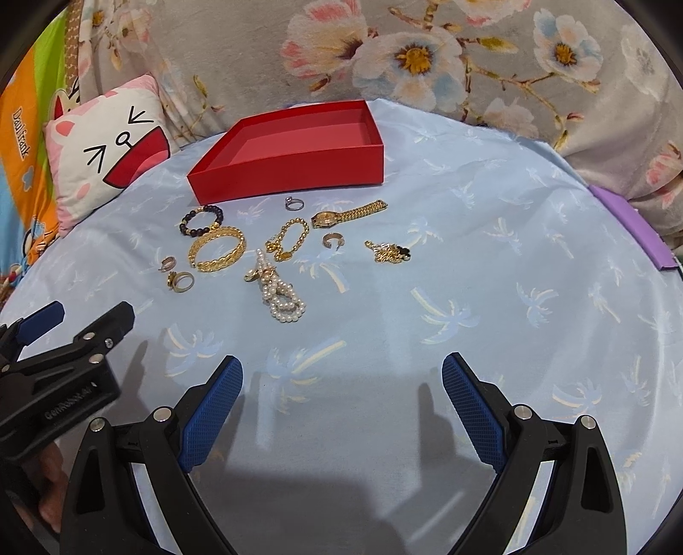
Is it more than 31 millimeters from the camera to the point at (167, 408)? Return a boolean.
True
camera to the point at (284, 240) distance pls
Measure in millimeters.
231 millimeters.
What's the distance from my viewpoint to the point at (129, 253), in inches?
9 inches.
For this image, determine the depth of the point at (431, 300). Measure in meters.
0.17 meters.
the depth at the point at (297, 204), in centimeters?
28 centimeters.
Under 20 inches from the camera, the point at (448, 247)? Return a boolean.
True
